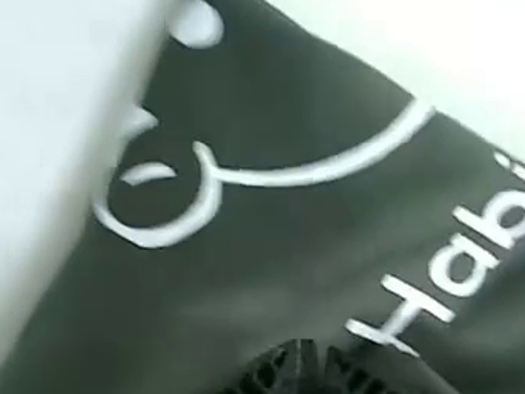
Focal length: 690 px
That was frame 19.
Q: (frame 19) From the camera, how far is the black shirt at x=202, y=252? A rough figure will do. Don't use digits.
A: Six inches
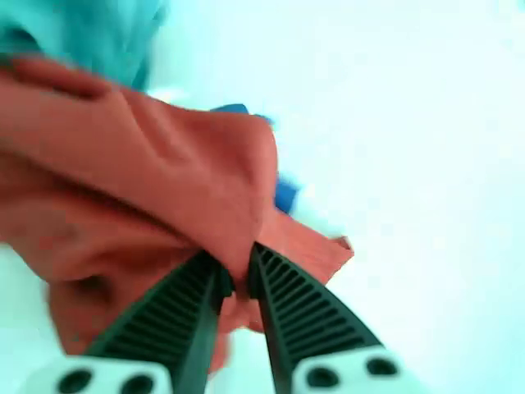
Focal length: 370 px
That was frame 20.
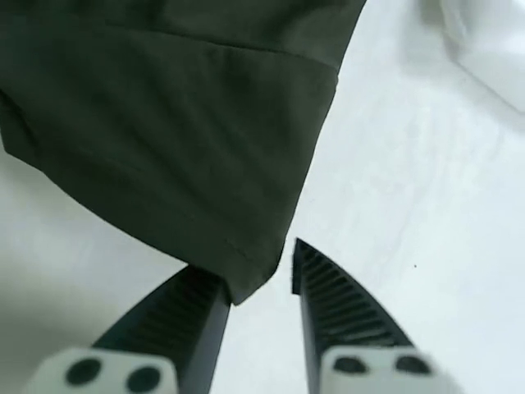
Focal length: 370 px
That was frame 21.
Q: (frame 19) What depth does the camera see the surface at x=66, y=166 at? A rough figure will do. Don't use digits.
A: Seven inches
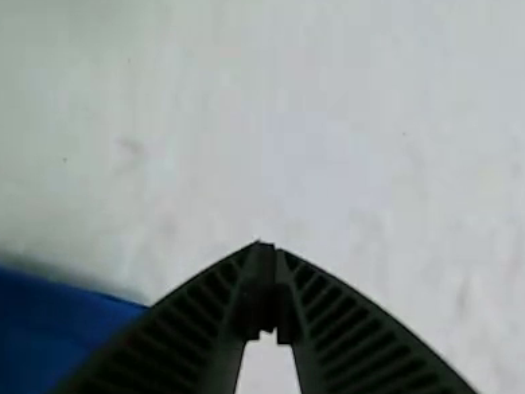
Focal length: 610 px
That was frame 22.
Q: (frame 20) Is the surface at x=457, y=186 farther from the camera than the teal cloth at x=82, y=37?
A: Yes
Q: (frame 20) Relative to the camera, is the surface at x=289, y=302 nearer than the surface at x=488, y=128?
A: Yes
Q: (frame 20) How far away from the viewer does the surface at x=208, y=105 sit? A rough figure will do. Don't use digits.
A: Ten inches
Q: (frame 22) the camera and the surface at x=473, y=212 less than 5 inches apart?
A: No
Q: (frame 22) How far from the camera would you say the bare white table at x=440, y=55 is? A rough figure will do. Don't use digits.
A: Seven inches
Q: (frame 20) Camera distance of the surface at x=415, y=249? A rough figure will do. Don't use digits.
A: Ten inches
